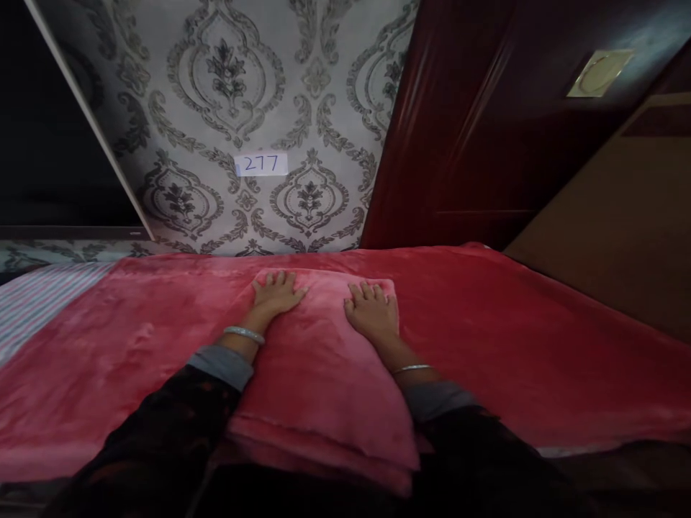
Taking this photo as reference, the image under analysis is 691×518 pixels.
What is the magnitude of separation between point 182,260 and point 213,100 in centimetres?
51.7

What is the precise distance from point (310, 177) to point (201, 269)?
444mm

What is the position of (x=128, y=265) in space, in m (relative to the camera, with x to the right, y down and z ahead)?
(-0.617, 0.024, 0.549)

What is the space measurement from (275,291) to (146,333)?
0.268m

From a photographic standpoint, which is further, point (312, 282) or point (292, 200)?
point (292, 200)

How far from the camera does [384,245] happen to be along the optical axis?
80.2cm

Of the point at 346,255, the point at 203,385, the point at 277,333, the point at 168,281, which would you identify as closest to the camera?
the point at 203,385

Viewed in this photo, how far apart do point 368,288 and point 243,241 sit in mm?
416

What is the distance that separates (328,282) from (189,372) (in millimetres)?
340

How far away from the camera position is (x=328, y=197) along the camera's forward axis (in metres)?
0.651

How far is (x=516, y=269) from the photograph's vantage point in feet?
2.549

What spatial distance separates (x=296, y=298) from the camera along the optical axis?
45.4 cm

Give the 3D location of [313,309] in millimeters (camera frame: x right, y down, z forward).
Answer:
(-62, 129, 445)

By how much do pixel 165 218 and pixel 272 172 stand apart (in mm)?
344

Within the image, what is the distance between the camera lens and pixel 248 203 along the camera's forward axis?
1.951ft

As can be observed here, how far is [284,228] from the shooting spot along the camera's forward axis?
68.0 centimetres

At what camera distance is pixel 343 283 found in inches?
21.49

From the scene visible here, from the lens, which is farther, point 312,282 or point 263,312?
point 312,282

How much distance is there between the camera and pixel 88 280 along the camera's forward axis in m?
0.484

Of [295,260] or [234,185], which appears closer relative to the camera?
[234,185]

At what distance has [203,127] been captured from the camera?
450 mm

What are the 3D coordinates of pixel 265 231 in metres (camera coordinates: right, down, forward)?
(-0.243, -0.109, 0.674)

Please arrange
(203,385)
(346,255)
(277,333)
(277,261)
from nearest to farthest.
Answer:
(203,385) < (277,333) < (277,261) < (346,255)
